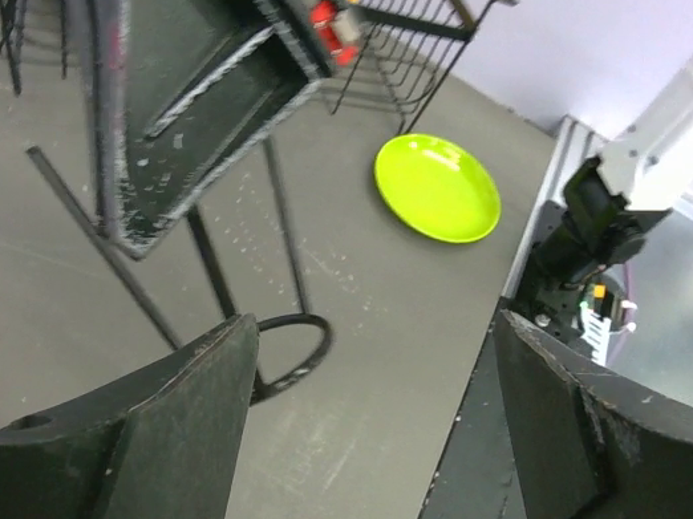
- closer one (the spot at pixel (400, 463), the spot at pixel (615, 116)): spot at pixel (400, 463)
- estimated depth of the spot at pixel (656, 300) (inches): 24.1
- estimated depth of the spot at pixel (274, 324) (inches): 17.1
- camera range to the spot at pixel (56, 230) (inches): 16.5
